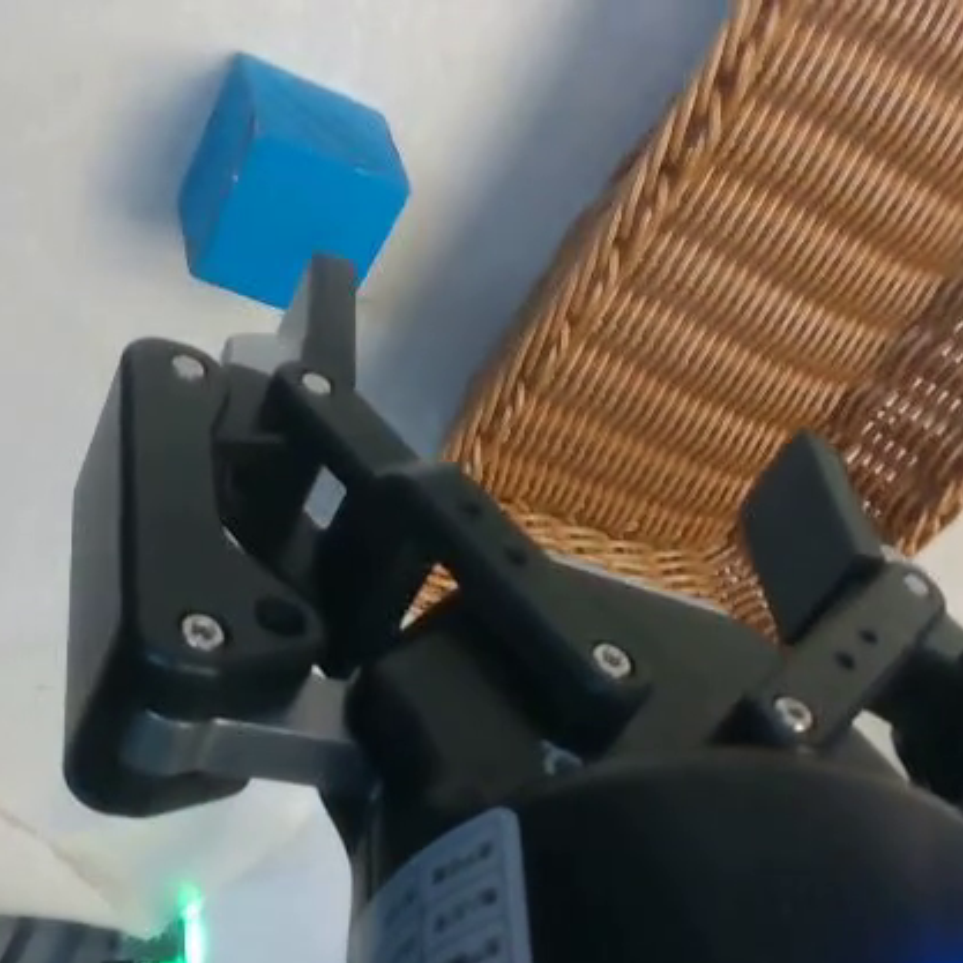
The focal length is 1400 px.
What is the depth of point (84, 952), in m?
0.688
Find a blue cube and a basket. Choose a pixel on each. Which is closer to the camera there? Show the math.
Blue cube: pixel (296, 174), depth ≈ 39.1 cm
Basket: pixel (860, 243), depth ≈ 48.2 cm
Depths: 39.1 < 48.2
Answer: blue cube
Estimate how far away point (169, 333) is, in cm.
47.6
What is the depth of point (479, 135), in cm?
44.7
